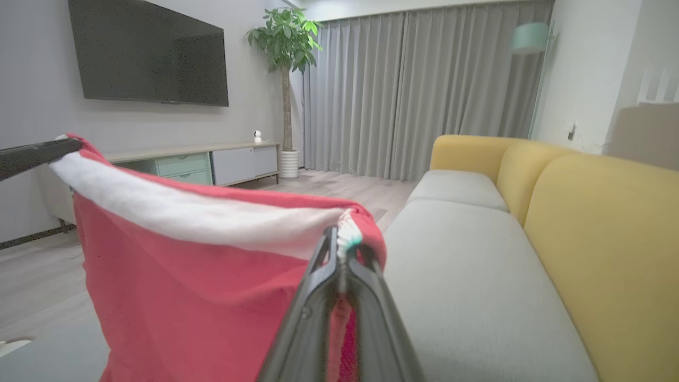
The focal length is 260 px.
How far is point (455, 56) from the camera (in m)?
3.01
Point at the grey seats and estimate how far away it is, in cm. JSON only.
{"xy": [467, 265], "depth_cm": 76.5}
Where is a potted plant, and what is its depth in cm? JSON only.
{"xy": [287, 42], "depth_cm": 299.1}
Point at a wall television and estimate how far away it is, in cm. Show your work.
Location: (148, 52)
Edge pixels: (75, 47), (224, 55)
Size in the image = √((224 − 75)² + (55 − 47)²) = 149 px
Real size ≈ 120.0 cm
Depth = focal length × real size ÷ size in the image = 260 × 120.0 ÷ 149 = 209.4 cm
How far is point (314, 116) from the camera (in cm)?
400.7
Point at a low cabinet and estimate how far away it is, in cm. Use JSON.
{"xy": [211, 164], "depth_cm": 231.4}
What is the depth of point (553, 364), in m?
0.47
